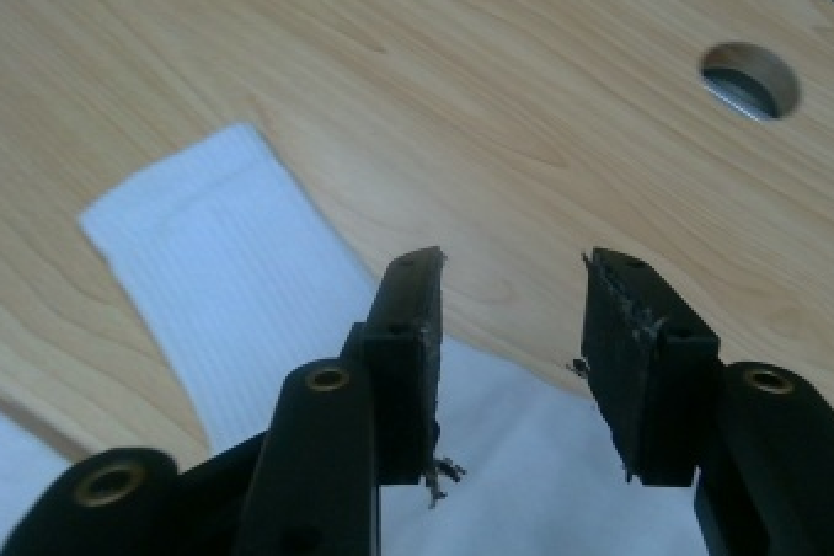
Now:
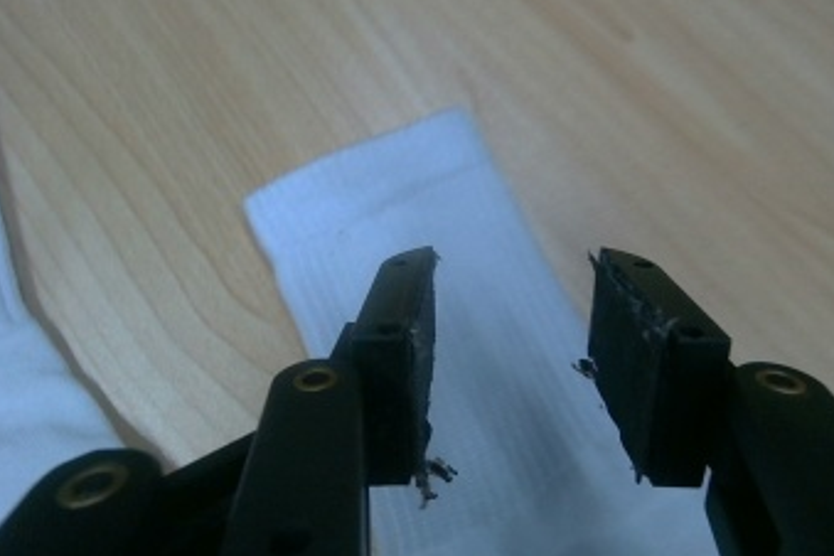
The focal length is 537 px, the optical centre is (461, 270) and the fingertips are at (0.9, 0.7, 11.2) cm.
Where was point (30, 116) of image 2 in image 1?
out of view
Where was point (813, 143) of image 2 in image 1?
[529, 102]
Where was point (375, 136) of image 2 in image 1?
[180, 149]
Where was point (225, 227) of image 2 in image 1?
[64, 239]
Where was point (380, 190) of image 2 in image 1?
[186, 190]
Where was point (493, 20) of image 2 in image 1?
[273, 54]
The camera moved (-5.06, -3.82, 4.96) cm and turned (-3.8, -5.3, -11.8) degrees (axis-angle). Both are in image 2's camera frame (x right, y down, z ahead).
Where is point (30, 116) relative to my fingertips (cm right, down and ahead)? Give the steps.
Match in image 1: out of view, so can't triangulate
Estimated depth ≈ 16.0 cm
Right of the camera ≈ -13.0 cm
Down from the camera ≈ -4.6 cm
From the fingertips = (right, down, depth) - fingertips = (-13.0, -4.6, 16.0) - (0.9, 0.7, 11.2) = (-13.9, -5.3, 4.8) cm
Would the fingertips close on that exact spot? no
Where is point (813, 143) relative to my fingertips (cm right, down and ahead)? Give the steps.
Match in image 1: (529, 102)
Lens distortion: small
Corrected for the turn = (529, 102) rotated by (3.8, 5.3, 11.8) degrees = (620, 82)
Shift in x = 620 - 813 = -193 px
Pixels from centre = 620 - 461 = 159 px
Depth = (focal length × move right - pixels from centre × move ahead) / shift = (537 × (-5.06) - 159 × 4.96) / (-193) = (-2717.22 - 788.64) / (-193) = -3505.86 / (-193) = 18.2 cm
Right of the camera = (x - centre x) × depth / focal length = (813 - 461) × 18.2 / 537 = 11.9 cm
Down from the camera = (y - centre y) × depth / focal length = (143 - 270) × 18.2 / 537 = -4.3 cm
From the fingertips = (right, down, depth) - fingertips = (11.9, -4.3, 18.2) - (0.9, 0.7, 11.2) = (11.0, -5.0, 7.0) cm
Would the fingertips close on that exact spot? no
